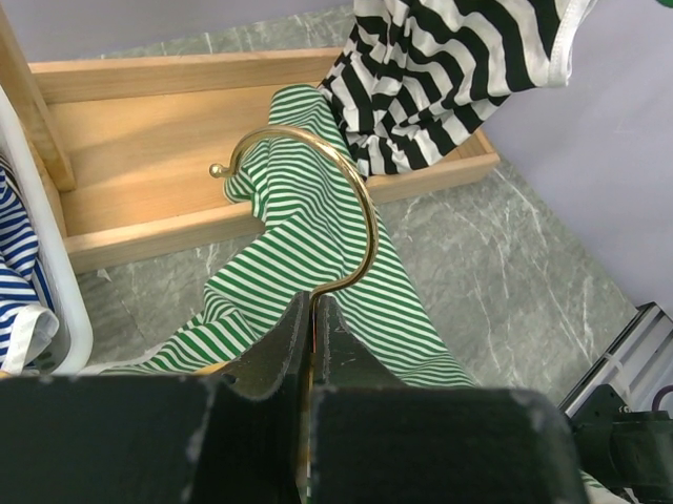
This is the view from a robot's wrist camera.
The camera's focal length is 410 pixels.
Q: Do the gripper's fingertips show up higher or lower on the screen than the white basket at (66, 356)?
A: Higher
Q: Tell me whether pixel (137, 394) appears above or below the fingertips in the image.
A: Below
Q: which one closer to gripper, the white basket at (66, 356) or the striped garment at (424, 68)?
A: The white basket
